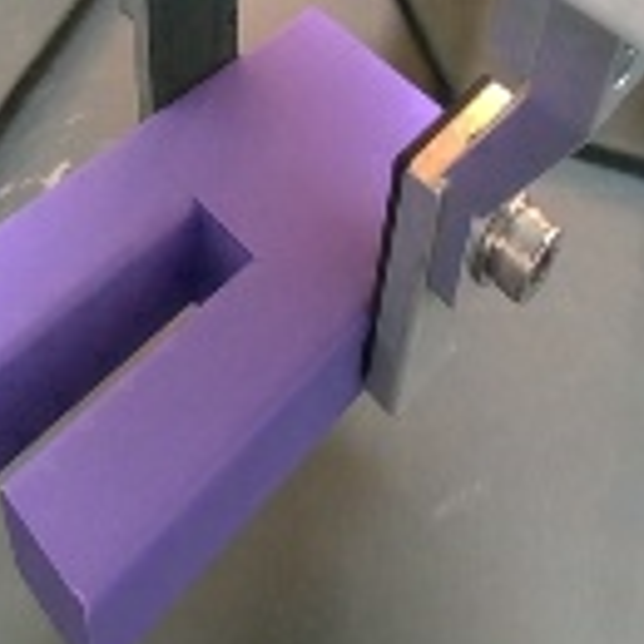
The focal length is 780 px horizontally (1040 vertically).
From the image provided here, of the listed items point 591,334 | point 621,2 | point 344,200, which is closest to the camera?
point 621,2

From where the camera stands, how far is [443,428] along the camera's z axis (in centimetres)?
21.5

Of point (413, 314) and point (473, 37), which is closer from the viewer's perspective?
point (413, 314)

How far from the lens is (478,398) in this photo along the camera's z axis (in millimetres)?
221

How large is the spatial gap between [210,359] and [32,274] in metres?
0.032

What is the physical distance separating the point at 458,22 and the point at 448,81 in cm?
2.1

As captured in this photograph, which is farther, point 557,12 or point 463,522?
point 463,522

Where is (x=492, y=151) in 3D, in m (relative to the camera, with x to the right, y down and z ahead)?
(0.023, -0.018, 0.113)

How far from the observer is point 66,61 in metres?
0.294

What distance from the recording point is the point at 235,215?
0.464 ft

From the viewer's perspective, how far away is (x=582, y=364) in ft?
0.752

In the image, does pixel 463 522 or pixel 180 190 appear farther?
pixel 463 522

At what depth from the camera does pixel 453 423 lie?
217 mm

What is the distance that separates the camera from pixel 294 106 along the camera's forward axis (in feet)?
0.525

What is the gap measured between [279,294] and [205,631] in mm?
80

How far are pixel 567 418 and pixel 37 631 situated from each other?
0.479ft

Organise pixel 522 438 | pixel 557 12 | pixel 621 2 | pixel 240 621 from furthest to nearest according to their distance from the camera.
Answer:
1. pixel 522 438
2. pixel 240 621
3. pixel 557 12
4. pixel 621 2

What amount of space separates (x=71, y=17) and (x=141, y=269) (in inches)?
8.01

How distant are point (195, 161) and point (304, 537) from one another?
0.083 m

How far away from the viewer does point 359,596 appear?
0.189m

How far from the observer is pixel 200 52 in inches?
6.29

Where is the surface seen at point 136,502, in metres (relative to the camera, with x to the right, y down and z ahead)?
(-0.027, 0.020, 0.109)

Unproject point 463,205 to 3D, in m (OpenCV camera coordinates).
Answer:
(0.020, -0.012, 0.115)
